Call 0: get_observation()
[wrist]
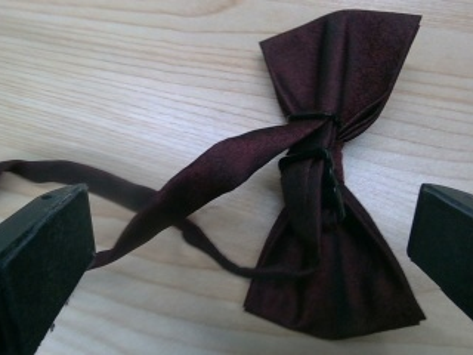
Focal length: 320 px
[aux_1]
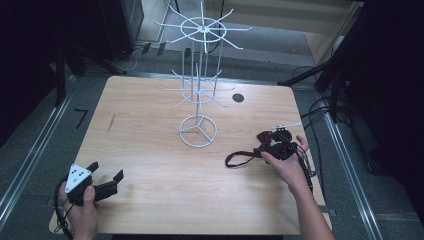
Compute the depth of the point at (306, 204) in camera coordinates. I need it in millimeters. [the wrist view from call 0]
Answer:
102
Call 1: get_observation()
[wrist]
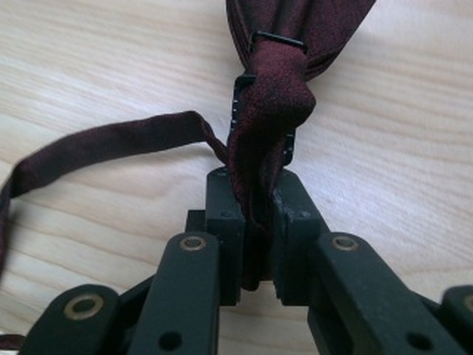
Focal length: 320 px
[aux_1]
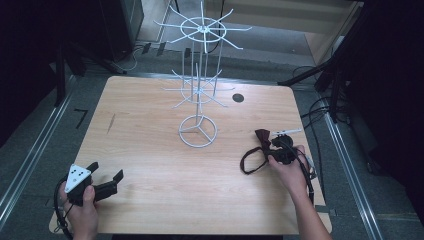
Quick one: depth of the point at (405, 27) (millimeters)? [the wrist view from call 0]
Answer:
116
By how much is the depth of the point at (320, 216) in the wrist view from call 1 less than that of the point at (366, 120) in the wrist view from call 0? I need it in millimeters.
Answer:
45
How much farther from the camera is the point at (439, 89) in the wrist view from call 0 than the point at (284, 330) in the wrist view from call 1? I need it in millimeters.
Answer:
20
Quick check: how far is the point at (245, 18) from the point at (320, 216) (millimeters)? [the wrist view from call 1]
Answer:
57
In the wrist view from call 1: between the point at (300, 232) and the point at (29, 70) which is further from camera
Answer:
point at (29, 70)
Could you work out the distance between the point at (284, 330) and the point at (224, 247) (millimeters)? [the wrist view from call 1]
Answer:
55
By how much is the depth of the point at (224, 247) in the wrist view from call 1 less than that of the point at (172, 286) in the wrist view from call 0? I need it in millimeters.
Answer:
52
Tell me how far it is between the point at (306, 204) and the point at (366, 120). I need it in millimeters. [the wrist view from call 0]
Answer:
44
